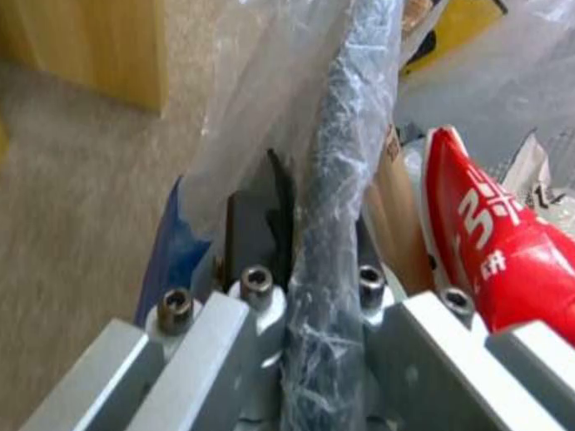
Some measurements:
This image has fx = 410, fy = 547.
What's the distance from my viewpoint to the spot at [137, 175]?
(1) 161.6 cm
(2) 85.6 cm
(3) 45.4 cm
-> (3)
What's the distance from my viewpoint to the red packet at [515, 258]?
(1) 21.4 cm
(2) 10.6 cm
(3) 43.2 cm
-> (2)
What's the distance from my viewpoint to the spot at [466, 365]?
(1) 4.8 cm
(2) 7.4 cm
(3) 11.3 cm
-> (2)
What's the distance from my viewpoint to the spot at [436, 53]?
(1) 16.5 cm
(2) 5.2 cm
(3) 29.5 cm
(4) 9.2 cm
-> (1)
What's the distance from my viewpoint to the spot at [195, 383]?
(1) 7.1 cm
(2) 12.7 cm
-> (1)
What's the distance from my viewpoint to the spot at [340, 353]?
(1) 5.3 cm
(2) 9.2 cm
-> (2)
